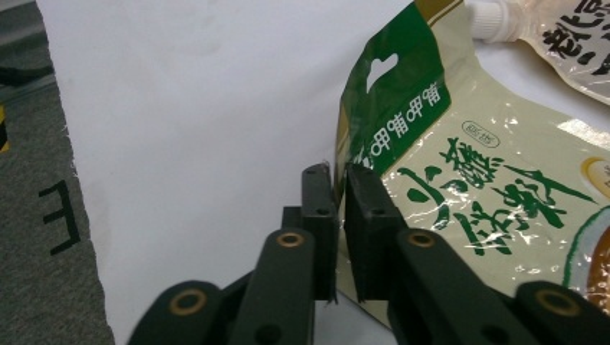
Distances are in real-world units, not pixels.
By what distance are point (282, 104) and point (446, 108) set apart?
7.6 centimetres

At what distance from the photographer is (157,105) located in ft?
0.514

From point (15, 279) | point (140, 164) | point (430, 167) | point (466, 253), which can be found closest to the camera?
point (466, 253)

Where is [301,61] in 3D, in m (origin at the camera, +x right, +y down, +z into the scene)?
(-0.002, -0.060, 0.168)

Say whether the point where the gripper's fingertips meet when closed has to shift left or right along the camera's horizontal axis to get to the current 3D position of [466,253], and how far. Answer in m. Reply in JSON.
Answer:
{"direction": "right", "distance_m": 0.042}

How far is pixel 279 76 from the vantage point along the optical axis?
163 millimetres

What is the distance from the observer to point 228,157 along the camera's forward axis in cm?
14.1

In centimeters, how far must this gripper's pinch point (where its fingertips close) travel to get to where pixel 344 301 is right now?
3.9

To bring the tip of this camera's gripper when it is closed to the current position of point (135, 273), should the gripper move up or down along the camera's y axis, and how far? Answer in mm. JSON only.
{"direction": "down", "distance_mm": 31}

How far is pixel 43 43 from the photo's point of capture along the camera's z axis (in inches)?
42.48

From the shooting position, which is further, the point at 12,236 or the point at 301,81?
the point at 12,236

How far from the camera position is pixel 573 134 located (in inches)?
5.55

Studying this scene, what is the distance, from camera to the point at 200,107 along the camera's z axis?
15.5cm

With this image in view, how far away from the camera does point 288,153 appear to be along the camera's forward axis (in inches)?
5.56

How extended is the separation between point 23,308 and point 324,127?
91.4cm

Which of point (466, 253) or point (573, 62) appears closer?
point (466, 253)

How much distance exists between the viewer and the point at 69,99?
0.524 ft

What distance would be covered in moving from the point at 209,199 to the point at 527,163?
0.134m

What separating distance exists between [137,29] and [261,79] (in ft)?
0.287

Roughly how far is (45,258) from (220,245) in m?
0.886

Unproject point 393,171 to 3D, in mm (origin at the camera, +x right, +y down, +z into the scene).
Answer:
(34, 0, 119)

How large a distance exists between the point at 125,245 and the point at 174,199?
0.025m

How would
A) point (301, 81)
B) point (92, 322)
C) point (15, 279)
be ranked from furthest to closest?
point (15, 279)
point (92, 322)
point (301, 81)

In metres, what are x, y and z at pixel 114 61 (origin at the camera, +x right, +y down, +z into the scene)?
(-0.106, -0.062, 0.172)

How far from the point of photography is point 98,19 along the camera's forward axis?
0.189m

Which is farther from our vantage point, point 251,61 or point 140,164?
point 251,61

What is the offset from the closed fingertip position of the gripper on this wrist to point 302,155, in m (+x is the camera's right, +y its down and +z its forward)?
(-0.011, -0.015, 0.027)
